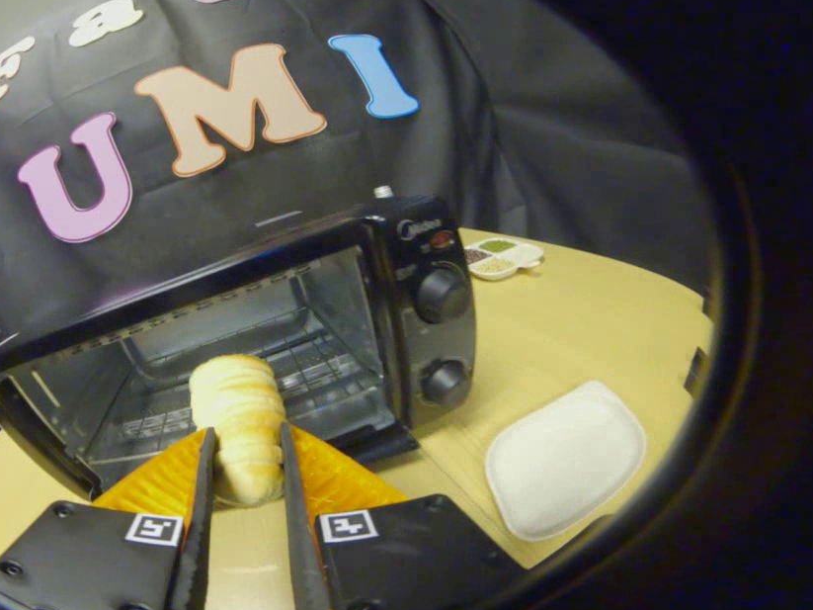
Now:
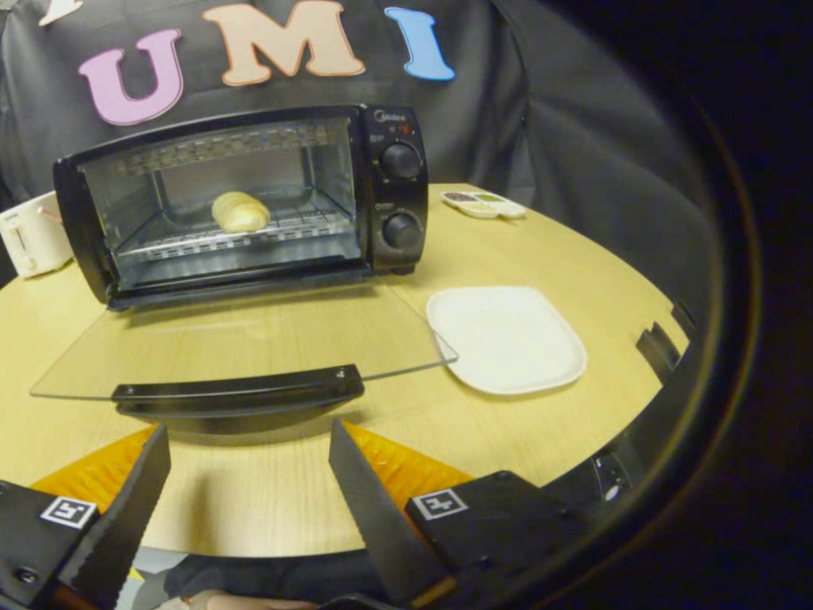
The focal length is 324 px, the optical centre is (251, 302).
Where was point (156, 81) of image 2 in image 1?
[102, 184]
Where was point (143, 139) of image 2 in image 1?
[57, 339]
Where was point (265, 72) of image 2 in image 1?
[218, 152]
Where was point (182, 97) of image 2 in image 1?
[133, 200]
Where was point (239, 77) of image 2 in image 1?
[191, 165]
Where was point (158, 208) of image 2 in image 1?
[129, 364]
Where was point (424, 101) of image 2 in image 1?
[397, 146]
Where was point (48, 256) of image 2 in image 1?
hidden
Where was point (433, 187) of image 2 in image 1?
hidden
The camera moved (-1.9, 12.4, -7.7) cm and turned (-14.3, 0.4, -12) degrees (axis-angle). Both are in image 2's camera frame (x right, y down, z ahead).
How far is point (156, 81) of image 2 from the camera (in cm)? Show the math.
Match in image 1: (102, 184)
Lens distortion: too large to triangulate
Depth by eye ≈ 60.0 cm
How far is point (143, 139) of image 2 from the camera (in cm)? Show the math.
Match in image 1: (57, 339)
Lens distortion: too large to triangulate
Depth by eye ≈ 24.1 cm
